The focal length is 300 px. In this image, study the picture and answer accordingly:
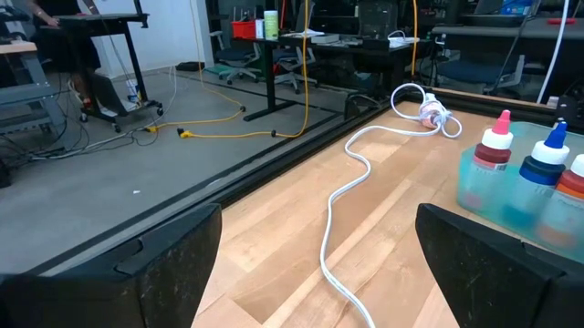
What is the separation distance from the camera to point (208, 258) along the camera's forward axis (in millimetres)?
94

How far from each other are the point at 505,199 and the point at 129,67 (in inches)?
170.25

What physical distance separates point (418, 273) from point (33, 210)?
2101 millimetres

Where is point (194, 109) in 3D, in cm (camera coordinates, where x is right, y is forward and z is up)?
(-106.2, 313.9, 61.9)

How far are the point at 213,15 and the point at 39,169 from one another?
302.7 centimetres

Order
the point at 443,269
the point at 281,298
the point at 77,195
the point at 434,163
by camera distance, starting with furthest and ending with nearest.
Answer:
1. the point at 77,195
2. the point at 434,163
3. the point at 281,298
4. the point at 443,269

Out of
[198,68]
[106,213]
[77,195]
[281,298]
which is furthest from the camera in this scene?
[198,68]

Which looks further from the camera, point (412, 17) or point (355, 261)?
point (412, 17)

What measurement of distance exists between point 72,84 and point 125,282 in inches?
137.23

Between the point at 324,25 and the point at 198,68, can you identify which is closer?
the point at 324,25

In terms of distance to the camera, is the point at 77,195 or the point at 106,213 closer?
the point at 106,213

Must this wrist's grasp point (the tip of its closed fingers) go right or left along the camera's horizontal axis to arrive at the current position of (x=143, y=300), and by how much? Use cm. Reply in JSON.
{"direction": "left", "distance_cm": 4.2}

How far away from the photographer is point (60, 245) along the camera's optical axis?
140.9 centimetres

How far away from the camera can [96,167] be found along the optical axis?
2.080 m

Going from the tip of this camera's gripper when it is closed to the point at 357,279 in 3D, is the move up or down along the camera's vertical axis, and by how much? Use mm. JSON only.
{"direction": "down", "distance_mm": 88}

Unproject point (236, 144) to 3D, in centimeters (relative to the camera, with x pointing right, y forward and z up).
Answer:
(-47.0, 240.6, 19.1)

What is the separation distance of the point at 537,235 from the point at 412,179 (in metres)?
0.160

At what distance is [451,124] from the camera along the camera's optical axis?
24.21 inches

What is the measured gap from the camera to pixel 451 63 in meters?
2.703

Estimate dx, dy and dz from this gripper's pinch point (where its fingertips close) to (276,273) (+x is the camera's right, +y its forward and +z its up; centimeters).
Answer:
(-2.8, 17.9, -8.5)

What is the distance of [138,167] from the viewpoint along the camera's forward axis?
6.804ft

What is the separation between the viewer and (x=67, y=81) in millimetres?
3282

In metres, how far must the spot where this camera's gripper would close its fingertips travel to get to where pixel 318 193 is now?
0.297

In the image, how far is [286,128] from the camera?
2.698 metres

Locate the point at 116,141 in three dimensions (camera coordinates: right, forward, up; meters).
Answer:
(-1.490, 2.452, 0.219)

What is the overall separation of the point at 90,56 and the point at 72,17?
0.351 meters

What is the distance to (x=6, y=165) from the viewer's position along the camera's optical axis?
2.083 m
